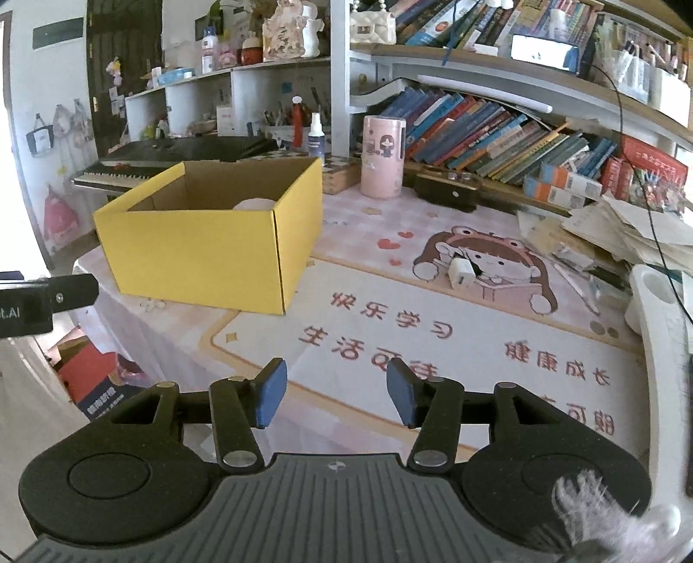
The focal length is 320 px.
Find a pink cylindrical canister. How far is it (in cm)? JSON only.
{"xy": [382, 156], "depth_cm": 58.0}
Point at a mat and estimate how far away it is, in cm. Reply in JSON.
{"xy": [433, 338], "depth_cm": 31.3}
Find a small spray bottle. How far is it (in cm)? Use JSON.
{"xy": [316, 139], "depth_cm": 61.4}
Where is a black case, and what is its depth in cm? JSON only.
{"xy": [446, 186], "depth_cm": 58.9}
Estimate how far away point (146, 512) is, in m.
0.037
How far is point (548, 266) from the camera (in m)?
0.434
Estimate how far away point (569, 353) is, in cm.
28.6
